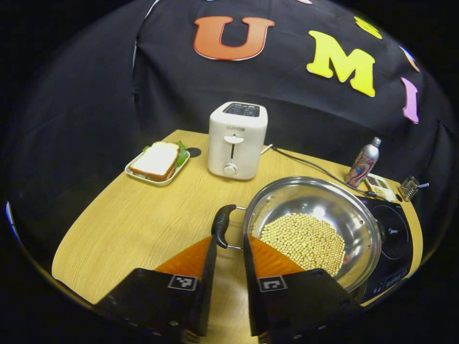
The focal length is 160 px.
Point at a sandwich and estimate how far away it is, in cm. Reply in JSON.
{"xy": [164, 155], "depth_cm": 33.4}
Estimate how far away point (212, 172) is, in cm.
35.2
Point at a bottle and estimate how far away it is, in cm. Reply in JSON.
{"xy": [366, 159], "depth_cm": 31.6}
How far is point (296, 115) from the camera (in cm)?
52.7
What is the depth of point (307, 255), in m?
0.206
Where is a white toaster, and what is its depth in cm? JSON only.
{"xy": [237, 126], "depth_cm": 27.1}
